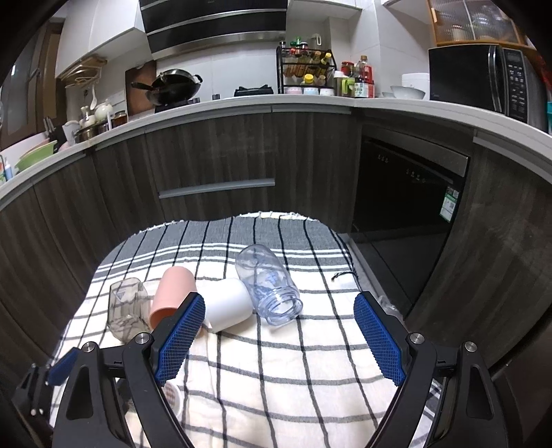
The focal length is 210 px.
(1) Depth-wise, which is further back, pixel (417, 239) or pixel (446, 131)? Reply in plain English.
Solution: Pixel (417, 239) is further away.
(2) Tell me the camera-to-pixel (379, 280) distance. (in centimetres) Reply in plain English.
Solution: About 83.7 cm from the camera.
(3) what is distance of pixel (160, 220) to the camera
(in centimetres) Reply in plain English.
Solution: Roughly 101.2 cm.
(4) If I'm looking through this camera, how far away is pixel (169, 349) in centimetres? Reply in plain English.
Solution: Estimated at 6.6 cm.
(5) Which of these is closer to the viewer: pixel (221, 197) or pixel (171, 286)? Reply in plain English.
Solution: Pixel (171, 286) is nearer.
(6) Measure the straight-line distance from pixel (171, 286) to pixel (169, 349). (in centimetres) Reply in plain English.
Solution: Just about 22.9 cm.
